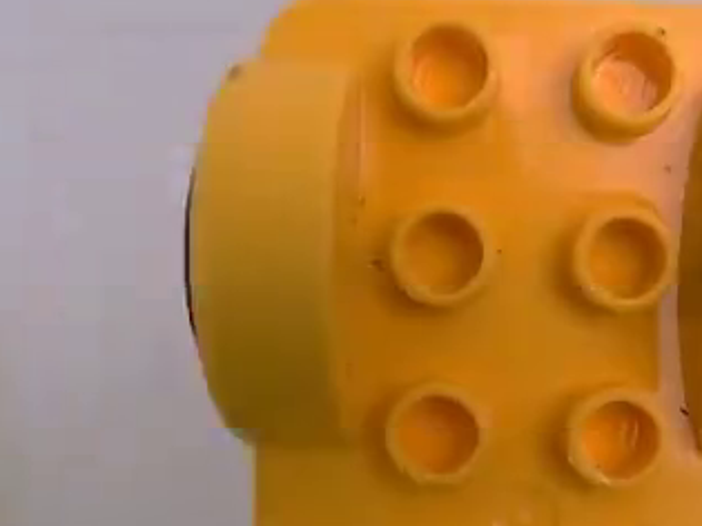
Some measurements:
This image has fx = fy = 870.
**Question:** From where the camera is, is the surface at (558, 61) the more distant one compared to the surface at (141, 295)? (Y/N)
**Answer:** N

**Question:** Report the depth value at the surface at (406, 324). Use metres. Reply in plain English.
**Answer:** 0.082 m from the camera.

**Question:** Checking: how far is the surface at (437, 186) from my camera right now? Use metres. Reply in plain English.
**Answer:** The surface at (437, 186) sits about 0.083 m away.

